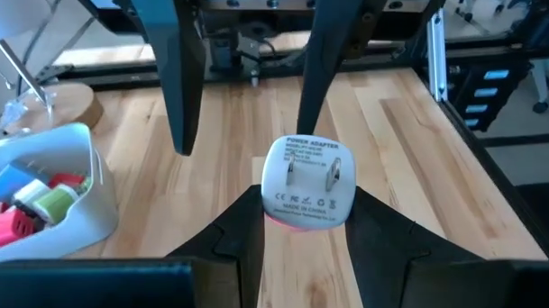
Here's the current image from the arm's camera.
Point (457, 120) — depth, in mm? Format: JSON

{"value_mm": 466}

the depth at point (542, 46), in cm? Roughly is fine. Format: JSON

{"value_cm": 58}

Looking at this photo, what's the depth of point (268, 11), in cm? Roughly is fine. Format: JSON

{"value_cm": 15}

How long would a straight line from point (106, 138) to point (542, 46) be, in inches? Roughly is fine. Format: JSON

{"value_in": 33}

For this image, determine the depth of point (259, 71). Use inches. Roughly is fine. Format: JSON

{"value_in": 22}

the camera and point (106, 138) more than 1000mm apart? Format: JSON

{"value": false}

